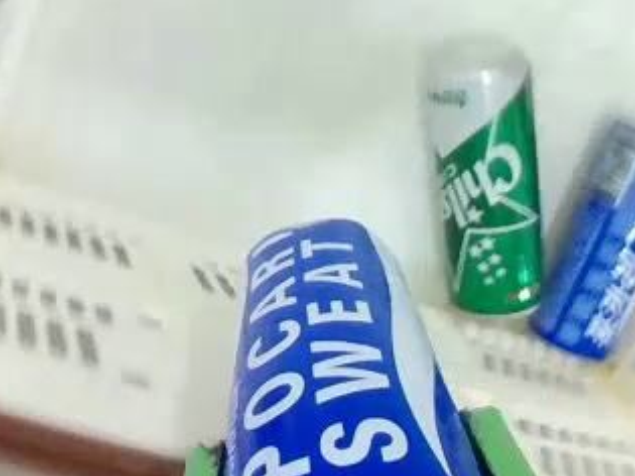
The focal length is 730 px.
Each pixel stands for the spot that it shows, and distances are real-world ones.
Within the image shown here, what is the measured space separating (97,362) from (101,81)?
0.165 m

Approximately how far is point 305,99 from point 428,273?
0.399 feet

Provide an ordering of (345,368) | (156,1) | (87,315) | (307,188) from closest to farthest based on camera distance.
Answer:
1. (345,368)
2. (87,315)
3. (156,1)
4. (307,188)

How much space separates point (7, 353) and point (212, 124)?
0.181 m

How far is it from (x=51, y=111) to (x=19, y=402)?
0.192 m

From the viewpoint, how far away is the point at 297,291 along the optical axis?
6.91 inches

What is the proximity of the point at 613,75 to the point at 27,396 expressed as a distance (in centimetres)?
34.8

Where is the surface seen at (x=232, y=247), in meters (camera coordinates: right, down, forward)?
(-0.045, 0.005, 0.390)

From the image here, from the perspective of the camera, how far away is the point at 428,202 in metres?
0.400

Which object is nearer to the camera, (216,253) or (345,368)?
(345,368)

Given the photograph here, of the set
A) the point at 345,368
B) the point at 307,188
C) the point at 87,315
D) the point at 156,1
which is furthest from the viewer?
the point at 307,188

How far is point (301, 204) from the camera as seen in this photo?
38.9 centimetres

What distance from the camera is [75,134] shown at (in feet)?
1.173

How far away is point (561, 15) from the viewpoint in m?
0.375

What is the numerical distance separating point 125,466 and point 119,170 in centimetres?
19.5

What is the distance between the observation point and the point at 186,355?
277 millimetres

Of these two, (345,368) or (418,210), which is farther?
(418,210)

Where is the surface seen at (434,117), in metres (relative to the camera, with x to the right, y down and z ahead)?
(0.058, -0.060, 0.357)

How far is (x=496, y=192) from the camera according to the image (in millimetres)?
351

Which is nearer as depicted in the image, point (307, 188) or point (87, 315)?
point (87, 315)

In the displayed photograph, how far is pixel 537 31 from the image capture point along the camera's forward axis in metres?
0.377

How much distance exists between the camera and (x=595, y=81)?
0.391 m

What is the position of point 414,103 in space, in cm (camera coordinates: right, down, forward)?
(5.1, -7.1, 38.0)
